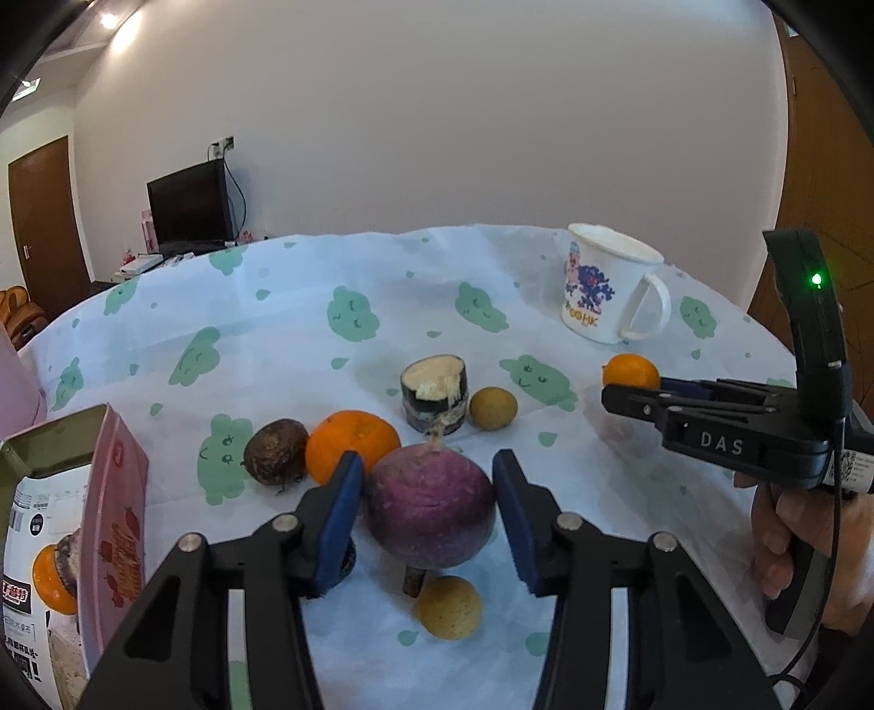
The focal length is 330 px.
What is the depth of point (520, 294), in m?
0.339
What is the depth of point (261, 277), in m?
0.278
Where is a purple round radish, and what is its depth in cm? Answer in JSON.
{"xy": [429, 499], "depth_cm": 9.9}
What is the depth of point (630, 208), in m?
0.924
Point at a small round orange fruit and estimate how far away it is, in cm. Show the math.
Pixel: (350, 430)
Opposite edges: (304, 454), (396, 431)
Size in pixels = √((396 - 304)² + (454 - 431)²) = 95 px
Physical size ≈ 4.5 cm
Depth = focal length · physical size / size in pixels = 330 · 4.5 / 95 = 15.6 cm
